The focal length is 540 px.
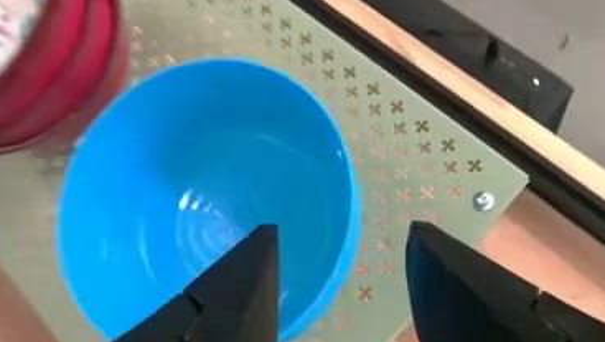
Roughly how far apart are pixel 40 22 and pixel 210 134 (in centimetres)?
8.5

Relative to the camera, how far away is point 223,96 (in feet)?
0.765

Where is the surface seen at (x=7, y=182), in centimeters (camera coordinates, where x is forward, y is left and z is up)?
(31.3, 17.5, -0.7)

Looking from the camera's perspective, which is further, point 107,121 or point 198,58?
point 198,58

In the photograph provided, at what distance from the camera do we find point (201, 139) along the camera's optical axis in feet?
0.810

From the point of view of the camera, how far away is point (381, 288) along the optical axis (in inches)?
9.94

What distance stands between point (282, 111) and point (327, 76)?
63 mm

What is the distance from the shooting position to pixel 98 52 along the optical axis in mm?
246

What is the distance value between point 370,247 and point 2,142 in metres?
0.179

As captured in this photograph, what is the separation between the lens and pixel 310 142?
0.775 ft

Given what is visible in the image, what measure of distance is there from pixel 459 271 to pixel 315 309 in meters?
0.118

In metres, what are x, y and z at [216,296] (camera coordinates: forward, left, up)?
(0.073, 0.012, -0.017)

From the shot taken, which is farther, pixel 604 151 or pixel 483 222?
pixel 604 151

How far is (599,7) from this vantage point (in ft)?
4.172

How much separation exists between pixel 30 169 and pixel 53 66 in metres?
0.106

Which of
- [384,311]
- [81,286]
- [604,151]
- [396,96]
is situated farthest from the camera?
[604,151]

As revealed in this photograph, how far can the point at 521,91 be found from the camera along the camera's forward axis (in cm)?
75.7

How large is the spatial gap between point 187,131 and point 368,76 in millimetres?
101

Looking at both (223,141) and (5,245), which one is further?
(5,245)

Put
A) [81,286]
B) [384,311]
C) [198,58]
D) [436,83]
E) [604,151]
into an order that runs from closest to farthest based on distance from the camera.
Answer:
[81,286] < [384,311] < [198,58] < [436,83] < [604,151]

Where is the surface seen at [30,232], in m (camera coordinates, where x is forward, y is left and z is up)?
(0.304, 0.156, -0.035)

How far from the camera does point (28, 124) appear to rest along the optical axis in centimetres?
23.9

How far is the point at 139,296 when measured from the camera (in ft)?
0.731
